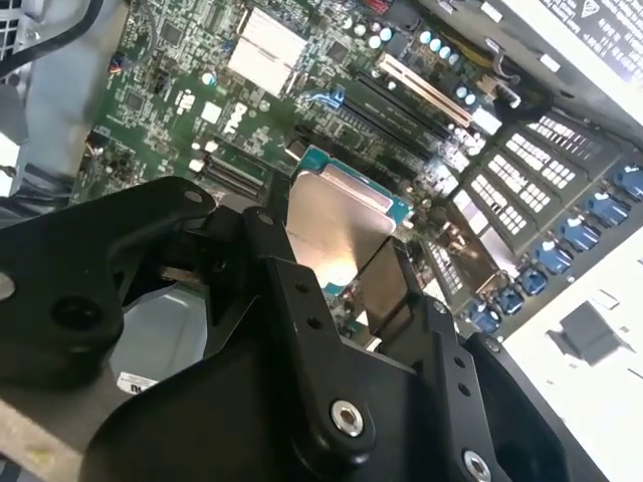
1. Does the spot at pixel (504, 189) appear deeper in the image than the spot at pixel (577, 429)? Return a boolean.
False
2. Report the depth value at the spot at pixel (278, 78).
Close to 292 millimeters.
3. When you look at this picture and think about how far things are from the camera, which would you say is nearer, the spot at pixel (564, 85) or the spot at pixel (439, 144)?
The spot at pixel (564, 85).
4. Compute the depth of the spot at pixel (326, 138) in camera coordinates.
The camera is 322 millimeters from the spot at pixel (326, 138).
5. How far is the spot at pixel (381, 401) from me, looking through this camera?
Its depth is about 77 millimeters.
